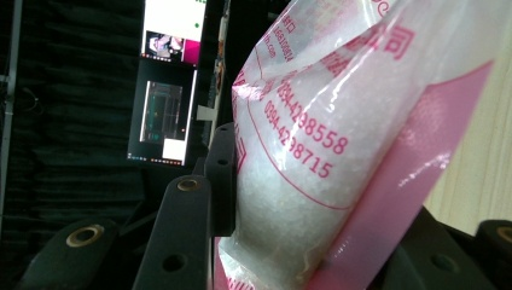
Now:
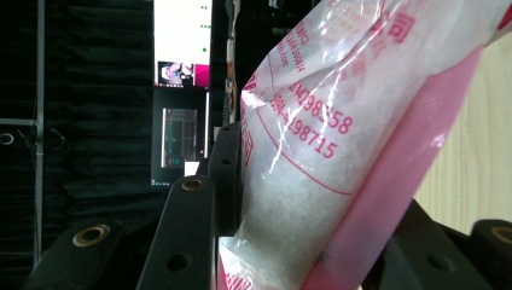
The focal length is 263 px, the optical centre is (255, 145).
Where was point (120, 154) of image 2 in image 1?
[97, 123]
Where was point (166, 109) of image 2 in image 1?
[150, 82]
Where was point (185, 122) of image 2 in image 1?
[169, 98]
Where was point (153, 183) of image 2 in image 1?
[130, 156]
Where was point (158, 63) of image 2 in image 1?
[147, 33]
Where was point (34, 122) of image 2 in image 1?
[5, 78]
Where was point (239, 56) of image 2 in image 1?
[231, 34]
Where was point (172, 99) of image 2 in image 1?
[157, 73]
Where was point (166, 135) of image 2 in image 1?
[147, 109]
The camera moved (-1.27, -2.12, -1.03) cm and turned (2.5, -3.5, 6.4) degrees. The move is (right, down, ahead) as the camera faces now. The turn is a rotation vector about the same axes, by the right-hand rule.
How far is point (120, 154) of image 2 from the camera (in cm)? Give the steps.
In image 1: (97, 123)
Lens distortion: small
With the camera's turn undone = (97, 123) rotated by (-2.5, 3.5, -6.4) degrees = (117, 151)
Shift in x = 117 - 120 = -3 px, too small to triangulate
Depth by eye ≈ 226.6 cm
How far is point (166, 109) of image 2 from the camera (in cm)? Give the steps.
In image 1: (150, 82)
Lens distortion: small
With the camera's turn undone = (150, 82) rotated by (-2.5, 3.5, -6.4) degrees = (163, 106)
Shift in x = 163 - 166 = -3 px, too small to triangulate
Depth by eye ≈ 195.5 cm
